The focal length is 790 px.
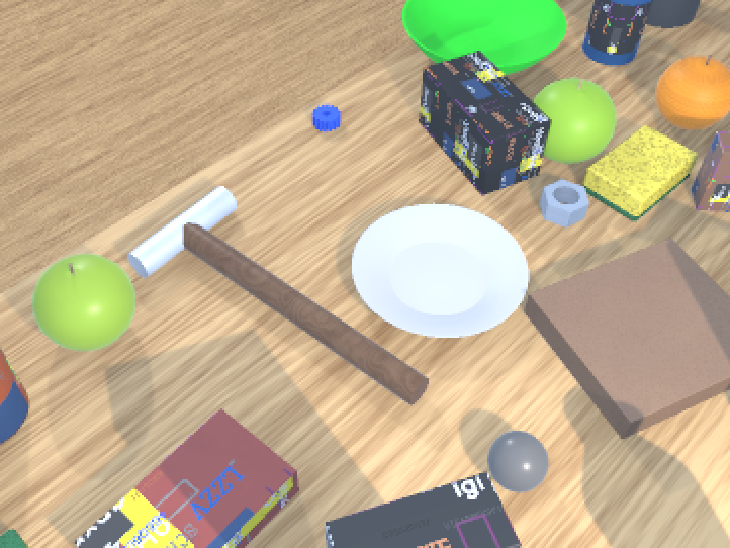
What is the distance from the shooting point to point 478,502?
38.9 cm

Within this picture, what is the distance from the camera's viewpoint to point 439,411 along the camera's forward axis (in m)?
0.620

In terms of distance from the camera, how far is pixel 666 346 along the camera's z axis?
0.631m

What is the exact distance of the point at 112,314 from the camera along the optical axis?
61.3cm

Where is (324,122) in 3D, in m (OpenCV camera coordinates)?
(-0.043, -0.158, 0.825)

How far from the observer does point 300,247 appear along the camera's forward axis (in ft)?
2.390

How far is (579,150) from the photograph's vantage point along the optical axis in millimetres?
764

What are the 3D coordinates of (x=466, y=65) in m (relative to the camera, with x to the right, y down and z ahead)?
(0.100, -0.208, 0.794)

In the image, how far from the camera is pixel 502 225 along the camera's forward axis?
750mm

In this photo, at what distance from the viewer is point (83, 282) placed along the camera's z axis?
0.606 m

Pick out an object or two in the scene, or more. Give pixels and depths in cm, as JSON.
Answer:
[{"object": "sponge", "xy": [640, 172], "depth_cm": 75.6}, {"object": "bowl", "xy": [484, 21], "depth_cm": 95.9}, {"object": "plate", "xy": [439, 269], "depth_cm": 70.8}]
